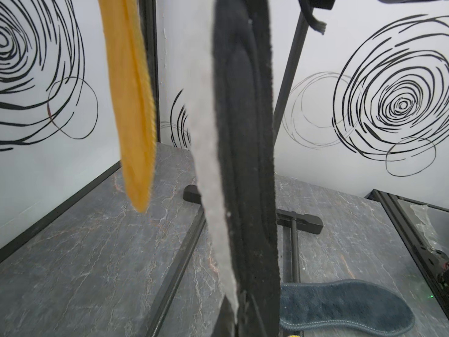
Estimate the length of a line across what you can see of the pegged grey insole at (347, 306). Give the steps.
True span ≈ 7.6 cm
Edges: (346, 327), (349, 279)
Span in pixels = √((349 - 346)² + (327 - 279)²) = 48 px
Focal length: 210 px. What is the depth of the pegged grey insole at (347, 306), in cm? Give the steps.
Distance = focal length · true span / span in pixels = 210 · 7.6 / 48 = 33.2 cm
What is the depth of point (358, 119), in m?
0.55
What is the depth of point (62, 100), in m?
0.40
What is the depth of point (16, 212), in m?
0.35
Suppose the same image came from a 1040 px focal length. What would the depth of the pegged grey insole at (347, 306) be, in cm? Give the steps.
Distance = focal length · true span / span in pixels = 1040 · 7.6 / 48 = 164.7 cm
